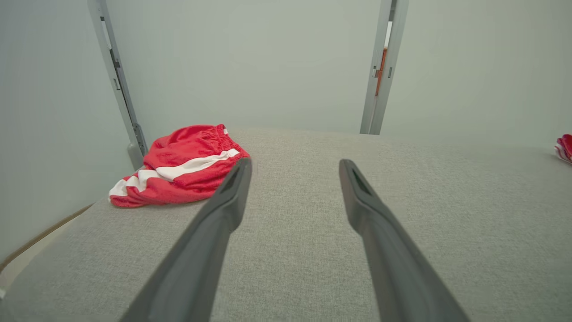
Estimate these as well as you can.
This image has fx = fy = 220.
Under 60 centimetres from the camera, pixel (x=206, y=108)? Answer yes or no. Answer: No
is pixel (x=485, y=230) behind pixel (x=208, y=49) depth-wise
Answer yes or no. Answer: No
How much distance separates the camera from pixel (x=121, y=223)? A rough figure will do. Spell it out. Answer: Twenty-eight centimetres
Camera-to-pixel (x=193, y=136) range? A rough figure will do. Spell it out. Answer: Forty-four centimetres
